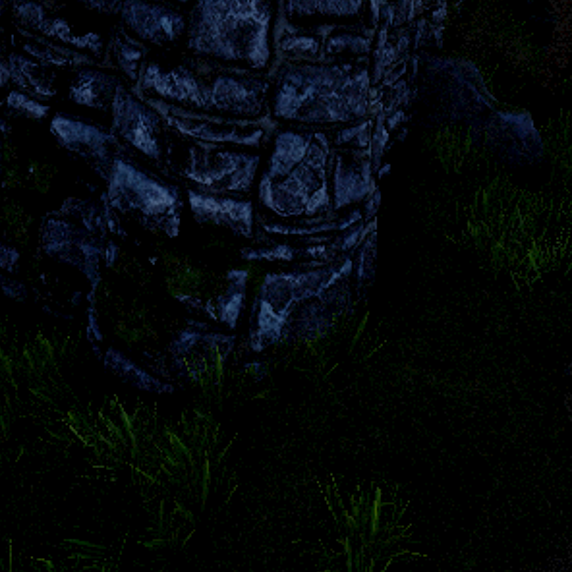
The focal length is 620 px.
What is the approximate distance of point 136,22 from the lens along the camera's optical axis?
4863mm

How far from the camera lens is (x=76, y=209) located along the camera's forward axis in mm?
6169

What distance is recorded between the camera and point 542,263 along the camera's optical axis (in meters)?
6.30

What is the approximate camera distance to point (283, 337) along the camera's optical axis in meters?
5.33

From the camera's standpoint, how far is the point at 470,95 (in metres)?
7.82

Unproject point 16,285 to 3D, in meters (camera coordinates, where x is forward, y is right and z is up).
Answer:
(6.95, -2.97, 0.06)

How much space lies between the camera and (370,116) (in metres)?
5.39

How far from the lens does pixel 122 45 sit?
5.32 metres

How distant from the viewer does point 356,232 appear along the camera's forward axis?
5.54m

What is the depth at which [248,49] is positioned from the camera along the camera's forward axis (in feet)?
15.0

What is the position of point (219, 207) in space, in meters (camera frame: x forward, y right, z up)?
(4.97, -0.54, 0.66)

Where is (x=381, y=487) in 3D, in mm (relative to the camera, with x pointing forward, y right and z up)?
(4783, 718, -1466)
